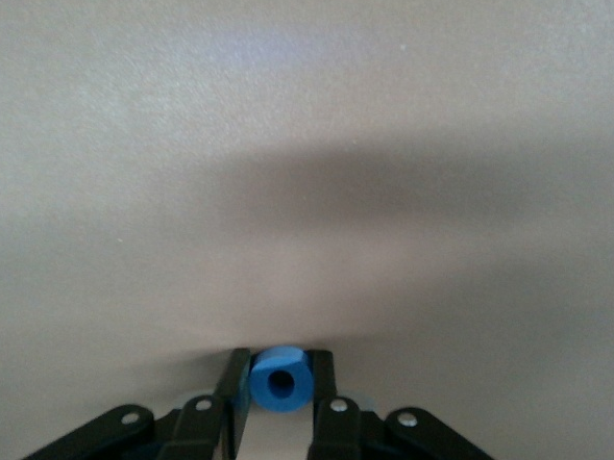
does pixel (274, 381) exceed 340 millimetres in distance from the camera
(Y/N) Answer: N.
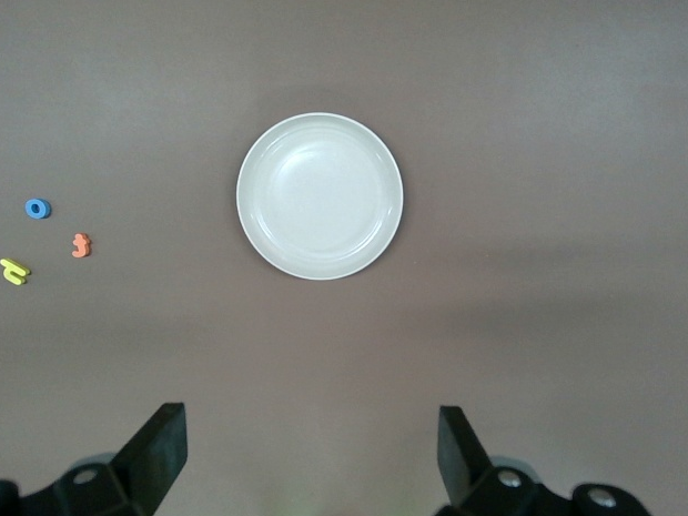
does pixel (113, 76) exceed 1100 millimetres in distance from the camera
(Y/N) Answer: N.
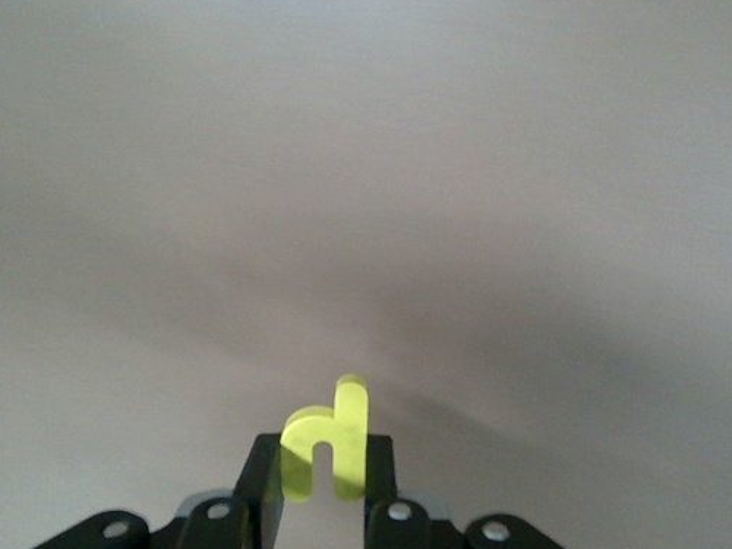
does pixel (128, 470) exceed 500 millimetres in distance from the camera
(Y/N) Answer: N.
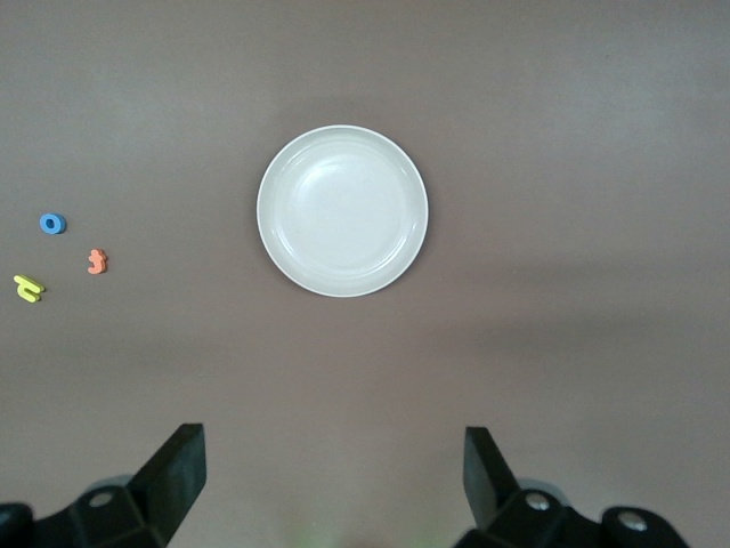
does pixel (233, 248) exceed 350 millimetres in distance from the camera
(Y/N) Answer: Y.
